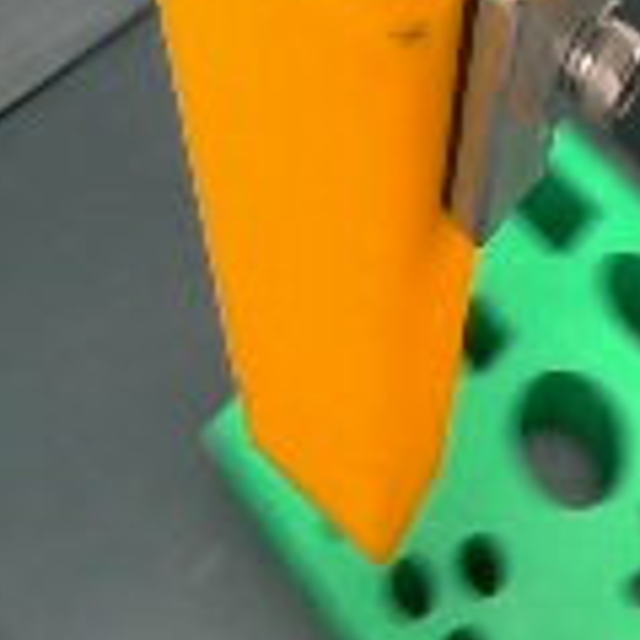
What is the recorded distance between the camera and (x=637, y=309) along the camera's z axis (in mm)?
453

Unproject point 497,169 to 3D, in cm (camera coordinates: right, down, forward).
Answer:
(2.7, -1.7, 12.7)

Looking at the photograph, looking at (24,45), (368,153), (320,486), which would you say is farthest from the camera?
(24,45)

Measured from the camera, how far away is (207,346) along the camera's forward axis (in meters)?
0.471

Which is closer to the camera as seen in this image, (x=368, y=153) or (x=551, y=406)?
(x=368, y=153)

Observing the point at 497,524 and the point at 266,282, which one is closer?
the point at 266,282

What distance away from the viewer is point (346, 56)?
11.4cm

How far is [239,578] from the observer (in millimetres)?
422

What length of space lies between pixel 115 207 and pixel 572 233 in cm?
27.0

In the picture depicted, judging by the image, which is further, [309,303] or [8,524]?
[8,524]

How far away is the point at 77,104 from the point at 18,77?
40 millimetres

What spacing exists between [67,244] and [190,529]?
157 mm

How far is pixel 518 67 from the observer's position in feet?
0.373

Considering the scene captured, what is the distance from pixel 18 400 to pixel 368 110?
0.389 m

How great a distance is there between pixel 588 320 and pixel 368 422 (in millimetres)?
260

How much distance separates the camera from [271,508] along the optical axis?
1.257 ft

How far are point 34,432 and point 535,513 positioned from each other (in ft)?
0.853

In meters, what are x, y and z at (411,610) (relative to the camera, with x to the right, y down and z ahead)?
(0.043, 0.102, 0.407)

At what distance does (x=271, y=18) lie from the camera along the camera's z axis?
0.120 meters

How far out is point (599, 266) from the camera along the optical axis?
16.74 inches

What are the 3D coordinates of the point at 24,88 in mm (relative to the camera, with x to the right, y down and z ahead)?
(-192, -113, 539)

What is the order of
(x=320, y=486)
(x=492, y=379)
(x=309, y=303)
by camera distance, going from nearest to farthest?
(x=309, y=303) → (x=320, y=486) → (x=492, y=379)

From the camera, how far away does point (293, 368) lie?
194mm
